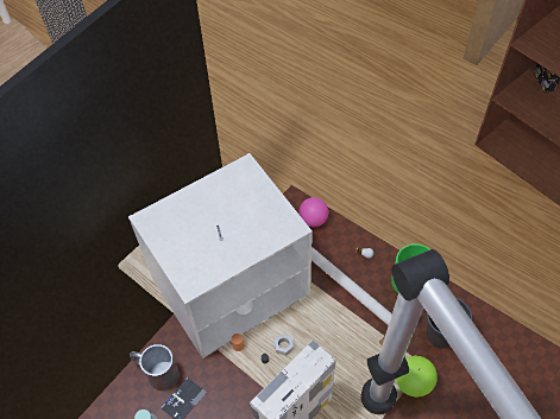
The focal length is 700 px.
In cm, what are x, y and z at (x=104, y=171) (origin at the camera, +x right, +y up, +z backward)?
(-37.7, 8.1, -151.2)

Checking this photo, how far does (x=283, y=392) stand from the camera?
4.015 feet

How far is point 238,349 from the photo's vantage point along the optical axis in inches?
58.98

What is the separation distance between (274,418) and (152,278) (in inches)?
20.53

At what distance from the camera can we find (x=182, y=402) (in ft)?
4.743

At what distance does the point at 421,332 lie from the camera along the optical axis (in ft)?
4.995

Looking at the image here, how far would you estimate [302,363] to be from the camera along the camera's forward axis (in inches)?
49.32

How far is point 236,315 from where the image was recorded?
1548 mm

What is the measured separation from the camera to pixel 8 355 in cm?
155.9

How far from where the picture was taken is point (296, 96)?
2.854 m

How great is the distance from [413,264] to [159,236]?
57.7cm

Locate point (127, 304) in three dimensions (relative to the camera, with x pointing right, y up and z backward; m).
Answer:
(-0.416, -0.259, -1.903)

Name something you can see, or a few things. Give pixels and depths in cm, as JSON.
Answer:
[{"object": "card", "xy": [183, 400], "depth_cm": 144.9}]
